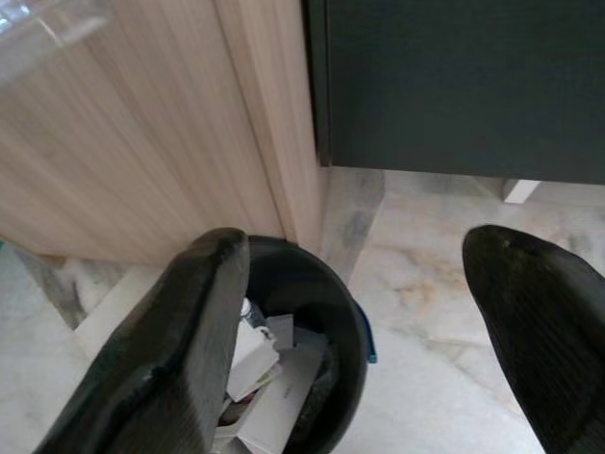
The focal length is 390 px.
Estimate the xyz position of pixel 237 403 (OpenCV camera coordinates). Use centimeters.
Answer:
(-8.8, 23.6, 52.5)

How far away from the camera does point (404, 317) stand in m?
0.741

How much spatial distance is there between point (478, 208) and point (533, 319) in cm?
82.0

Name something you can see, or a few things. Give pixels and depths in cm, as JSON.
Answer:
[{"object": "bin", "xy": [351, 315], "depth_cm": 48.8}]

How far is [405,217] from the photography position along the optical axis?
0.823 meters

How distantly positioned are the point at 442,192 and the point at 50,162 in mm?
711

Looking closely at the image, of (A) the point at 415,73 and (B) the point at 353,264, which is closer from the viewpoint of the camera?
(A) the point at 415,73

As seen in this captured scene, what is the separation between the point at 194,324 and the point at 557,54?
0.503 metres

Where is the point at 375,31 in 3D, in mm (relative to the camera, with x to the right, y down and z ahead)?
(78, -210, 416)

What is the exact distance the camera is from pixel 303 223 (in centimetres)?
57.9

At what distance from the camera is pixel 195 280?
68 millimetres

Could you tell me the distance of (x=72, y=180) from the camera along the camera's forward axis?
480mm

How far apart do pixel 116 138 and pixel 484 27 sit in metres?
0.387

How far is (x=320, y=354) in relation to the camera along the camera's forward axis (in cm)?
60.7

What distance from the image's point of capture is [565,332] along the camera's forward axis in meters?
0.064

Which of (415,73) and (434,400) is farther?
(434,400)

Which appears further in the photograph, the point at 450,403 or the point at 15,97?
the point at 450,403

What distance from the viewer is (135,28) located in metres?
0.250
